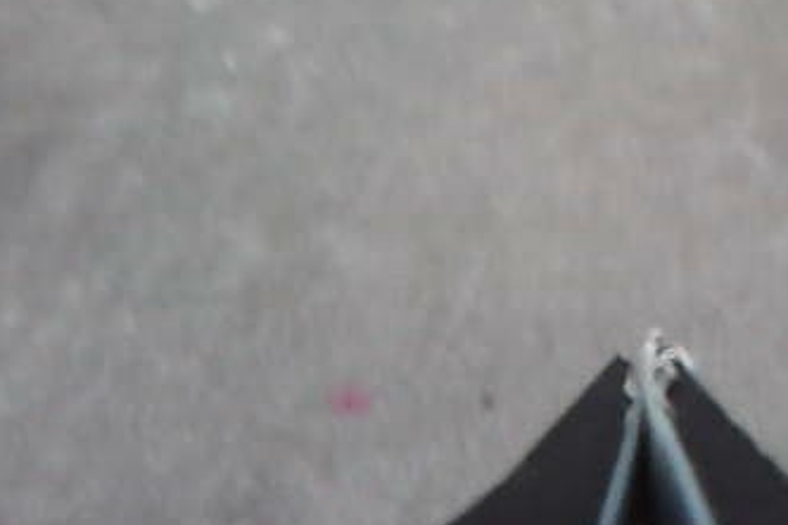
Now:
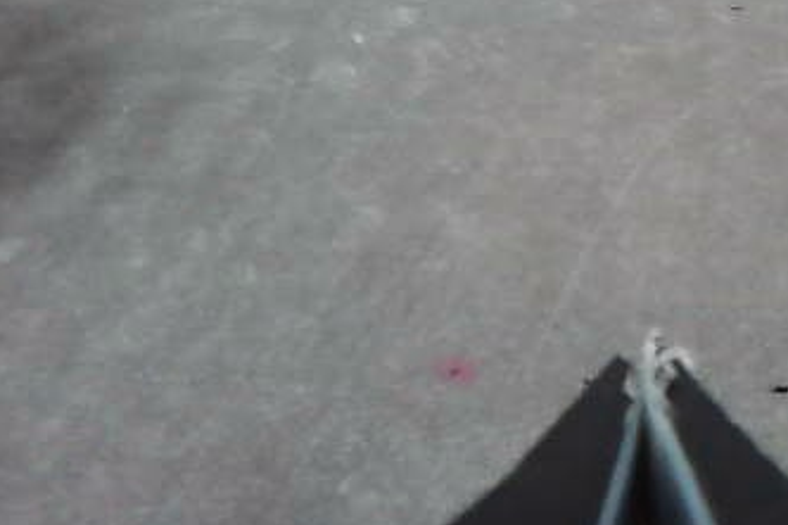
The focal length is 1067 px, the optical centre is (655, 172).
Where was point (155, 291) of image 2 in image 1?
[28, 348]
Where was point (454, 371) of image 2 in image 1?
[348, 404]
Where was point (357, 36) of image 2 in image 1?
[229, 62]
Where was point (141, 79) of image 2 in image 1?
[1, 125]
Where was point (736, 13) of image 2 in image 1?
[618, 9]
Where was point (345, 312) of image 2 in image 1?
[231, 351]
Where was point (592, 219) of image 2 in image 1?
[482, 232]
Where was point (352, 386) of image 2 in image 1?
[243, 427]
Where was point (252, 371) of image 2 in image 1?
[137, 423]
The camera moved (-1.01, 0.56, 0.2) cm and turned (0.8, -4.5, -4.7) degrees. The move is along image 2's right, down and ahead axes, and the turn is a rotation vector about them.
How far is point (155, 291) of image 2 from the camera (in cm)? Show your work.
In image 1: (28, 348)
Lens distortion: small
With the camera's turn undone = (28, 348) rotated by (-0.8, 4.5, 4.7) degrees = (123, 309)
Disparity in x = 123 - 155 = -32 px
Pixels from centre = 123 - 655 = -532 px
Depth = (focal length * move right - pixels from centre * move ahead) / disparity = (1067 * (-1.01) - (-532) * 0.2) / (-32) = (-1077.67 - (-106.4)) / (-32) = -971.27 / (-32) = 30.4 cm
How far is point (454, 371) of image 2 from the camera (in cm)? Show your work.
In image 1: (348, 404)
Lens distortion: small
With the camera's turn undone = (348, 404) rotated by (-0.8, 4.5, 4.7) degrees = (418, 393)
Disparity in x = 418 - 454 = -36 px
Pixels from centre = 418 - 655 = -237 px
Depth = (focal length * move right - pixels from centre * move ahead) / disparity = (1067 * (-1.01) - (-237) * 0.2) / (-36) = (-1077.67 - (-47.4)) / (-36) = -1030.27 / (-36) = 28.6 cm
